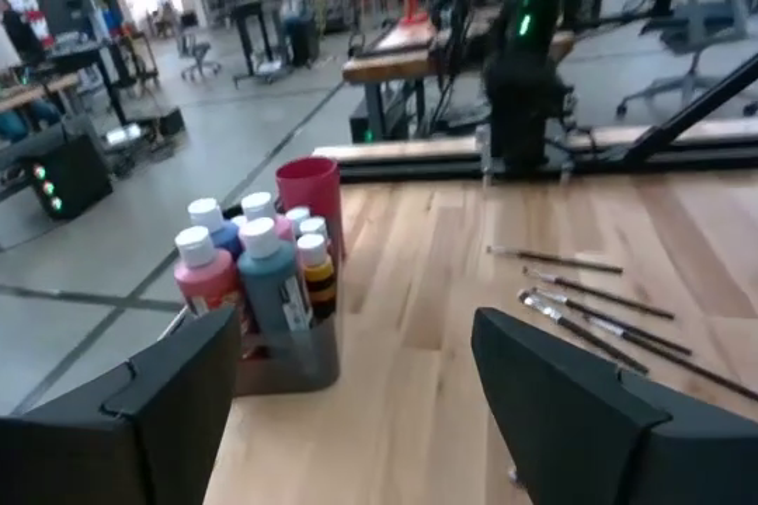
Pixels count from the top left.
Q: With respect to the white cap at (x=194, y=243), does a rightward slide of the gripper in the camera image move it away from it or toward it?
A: away from it
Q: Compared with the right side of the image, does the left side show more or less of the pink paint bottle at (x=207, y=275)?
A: more
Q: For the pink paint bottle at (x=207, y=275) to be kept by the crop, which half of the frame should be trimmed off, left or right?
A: right
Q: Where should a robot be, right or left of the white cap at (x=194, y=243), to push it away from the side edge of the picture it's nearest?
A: left
